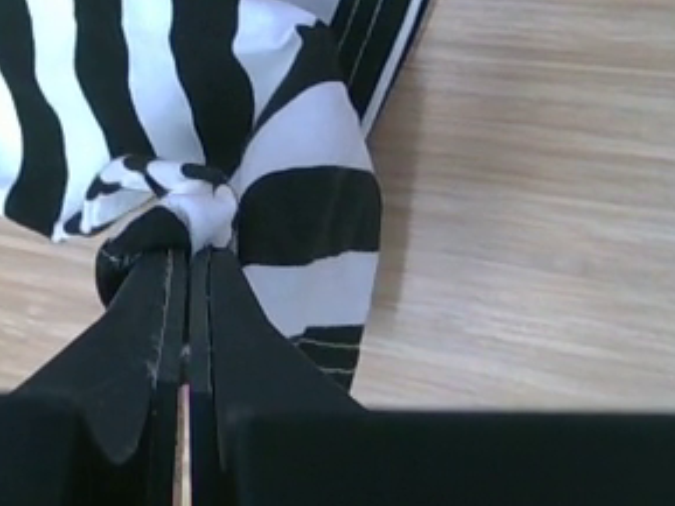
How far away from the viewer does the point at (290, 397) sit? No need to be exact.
Roughly 9 cm.

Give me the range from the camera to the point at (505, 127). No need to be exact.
Maybe 25 cm.

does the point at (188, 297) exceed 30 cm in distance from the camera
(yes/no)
no

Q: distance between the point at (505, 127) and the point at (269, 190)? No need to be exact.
Approximately 8 cm.

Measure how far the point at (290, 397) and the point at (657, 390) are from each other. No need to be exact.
Roughly 20 cm.

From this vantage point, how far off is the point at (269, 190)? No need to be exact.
It's 20 cm away.

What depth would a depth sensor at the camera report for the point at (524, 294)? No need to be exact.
About 26 cm.

